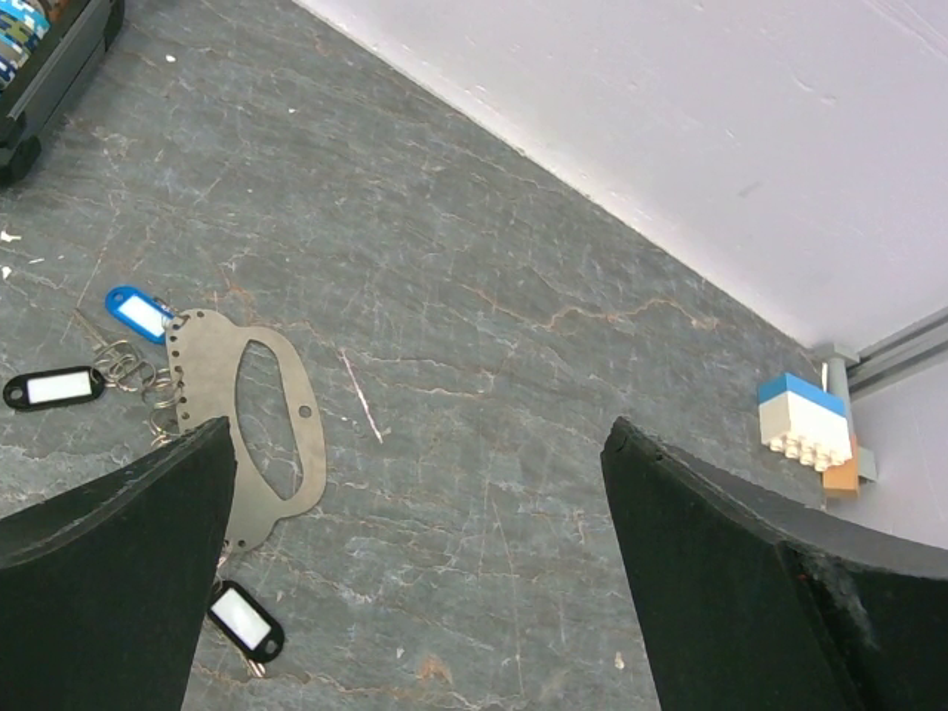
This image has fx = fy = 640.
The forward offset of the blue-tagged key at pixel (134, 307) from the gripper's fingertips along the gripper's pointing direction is 7.2 inches.
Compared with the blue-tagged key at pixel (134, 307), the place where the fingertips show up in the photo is lower.
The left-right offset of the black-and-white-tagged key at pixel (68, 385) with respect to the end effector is 7.6 inches left.
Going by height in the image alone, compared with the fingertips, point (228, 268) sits higher.
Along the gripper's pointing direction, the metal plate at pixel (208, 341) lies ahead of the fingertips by 6.8 inches.
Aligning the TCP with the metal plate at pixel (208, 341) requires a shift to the left.
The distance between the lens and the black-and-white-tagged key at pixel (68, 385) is 13.7 inches.
